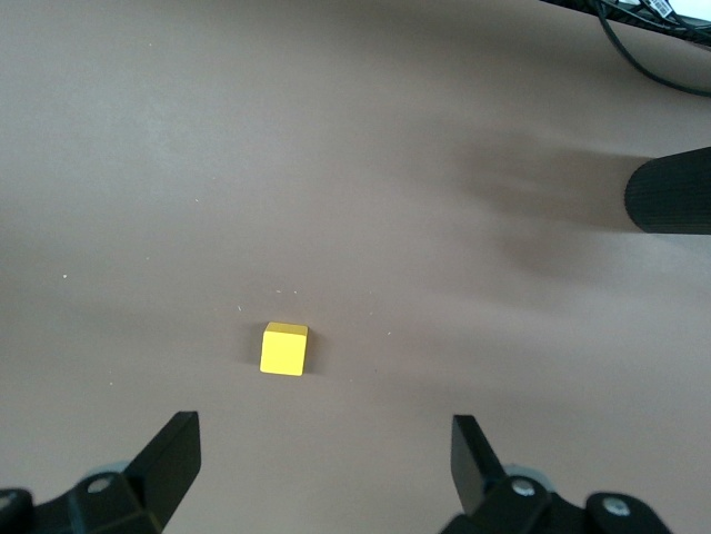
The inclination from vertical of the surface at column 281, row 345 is 84°.
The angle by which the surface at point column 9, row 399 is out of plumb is 90°.
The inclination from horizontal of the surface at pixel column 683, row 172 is 84°.
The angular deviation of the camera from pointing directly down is 5°.
